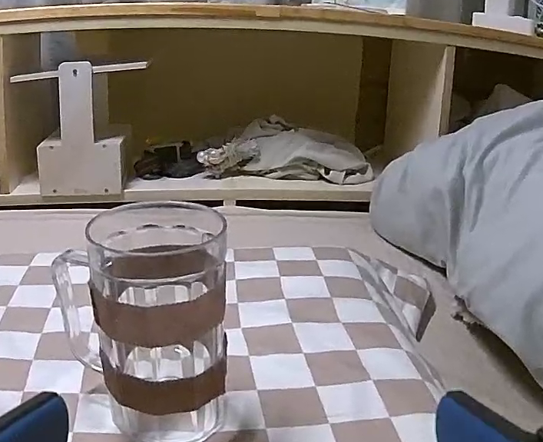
Tell me how far into the scene the spot at (121, 295) sits, measured from the camera. Answer in a sentence.
The spot at (121, 295) sits about 10.9 in away.
Tell me how far into the scene the spot at (20, 427) sits, measured from the camera. Answer in a sentence.
The spot at (20, 427) sits about 3.9 in away.
Tell me how far into the scene the spot at (458, 330) sits, measured from the camera. Answer in a sentence.
The spot at (458, 330) sits about 23.9 in away.
Tell me how far into the scene the spot at (418, 372) sits, measured from the camera. Answer in a sentence.
The spot at (418, 372) sits about 15.3 in away.
